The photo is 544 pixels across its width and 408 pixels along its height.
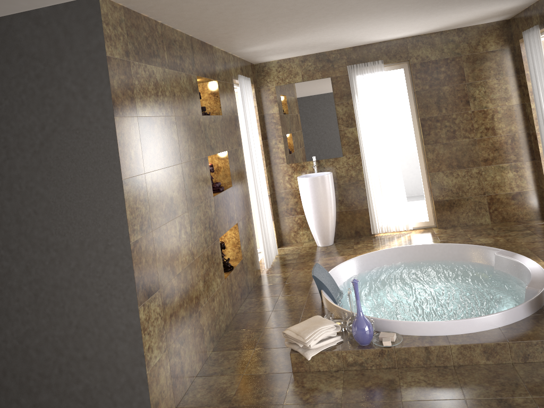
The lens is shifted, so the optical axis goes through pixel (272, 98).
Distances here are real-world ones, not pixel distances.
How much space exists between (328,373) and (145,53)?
2.39 meters

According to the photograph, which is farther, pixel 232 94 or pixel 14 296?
pixel 232 94

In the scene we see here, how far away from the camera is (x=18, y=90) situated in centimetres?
275

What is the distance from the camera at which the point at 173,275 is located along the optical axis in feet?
9.93

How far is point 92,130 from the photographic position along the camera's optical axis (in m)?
2.64

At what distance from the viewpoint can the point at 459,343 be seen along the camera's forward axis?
2800 mm

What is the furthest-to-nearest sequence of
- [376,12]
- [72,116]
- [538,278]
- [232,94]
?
[232,94], [376,12], [538,278], [72,116]

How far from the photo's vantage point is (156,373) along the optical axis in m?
2.62

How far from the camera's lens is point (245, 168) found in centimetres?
512

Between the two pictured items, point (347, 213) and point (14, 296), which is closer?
point (14, 296)

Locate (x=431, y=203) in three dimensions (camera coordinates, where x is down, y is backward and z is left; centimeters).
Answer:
(137, -600, -208)

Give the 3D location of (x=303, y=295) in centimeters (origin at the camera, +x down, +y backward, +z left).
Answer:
(184, -428, -29)

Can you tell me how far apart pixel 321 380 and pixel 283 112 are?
12.4ft

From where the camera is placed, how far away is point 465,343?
2796mm

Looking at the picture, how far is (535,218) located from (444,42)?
2.43 meters

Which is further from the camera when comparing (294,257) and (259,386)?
(294,257)

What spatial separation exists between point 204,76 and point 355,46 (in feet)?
8.59

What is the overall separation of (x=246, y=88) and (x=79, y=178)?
10.1ft

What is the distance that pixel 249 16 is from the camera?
3.68m

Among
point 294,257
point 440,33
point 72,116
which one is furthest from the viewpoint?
point 440,33

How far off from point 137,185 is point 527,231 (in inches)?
179

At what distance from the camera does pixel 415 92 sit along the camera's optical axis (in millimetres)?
5985

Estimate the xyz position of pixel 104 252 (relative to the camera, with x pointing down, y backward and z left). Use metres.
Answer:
(0.87, -2.60, 0.95)
